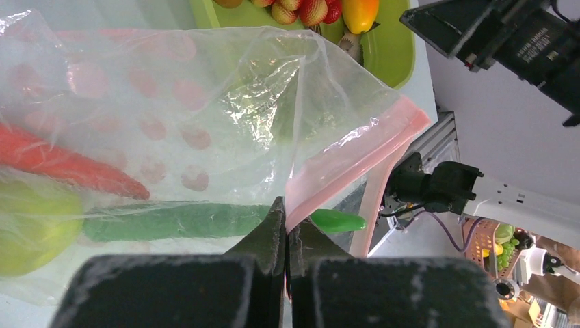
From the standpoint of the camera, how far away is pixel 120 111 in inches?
11.16

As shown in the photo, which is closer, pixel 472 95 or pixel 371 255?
pixel 371 255

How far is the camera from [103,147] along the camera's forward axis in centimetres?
27.3

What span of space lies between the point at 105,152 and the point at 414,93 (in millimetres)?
607

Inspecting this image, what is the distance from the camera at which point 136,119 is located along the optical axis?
0.290m

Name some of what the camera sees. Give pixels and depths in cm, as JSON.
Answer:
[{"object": "limp bag", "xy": [206, 102], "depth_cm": 31.0}]

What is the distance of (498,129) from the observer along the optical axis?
0.720m

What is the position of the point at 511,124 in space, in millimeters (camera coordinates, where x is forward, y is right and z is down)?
(692, 522, -96)

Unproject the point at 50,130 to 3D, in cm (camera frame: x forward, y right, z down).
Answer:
(25.2, -21.0, -3.0)

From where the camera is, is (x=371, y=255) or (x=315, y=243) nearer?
(x=315, y=243)

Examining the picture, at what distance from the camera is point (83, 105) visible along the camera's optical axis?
26.9 cm

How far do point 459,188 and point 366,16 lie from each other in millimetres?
321

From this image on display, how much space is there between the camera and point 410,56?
0.493m

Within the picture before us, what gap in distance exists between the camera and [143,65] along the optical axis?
29.6 cm

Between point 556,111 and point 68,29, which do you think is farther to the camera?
point 556,111

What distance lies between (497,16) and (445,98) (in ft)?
1.770

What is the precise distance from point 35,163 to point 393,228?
1.930 feet

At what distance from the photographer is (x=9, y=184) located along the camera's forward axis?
0.234 meters
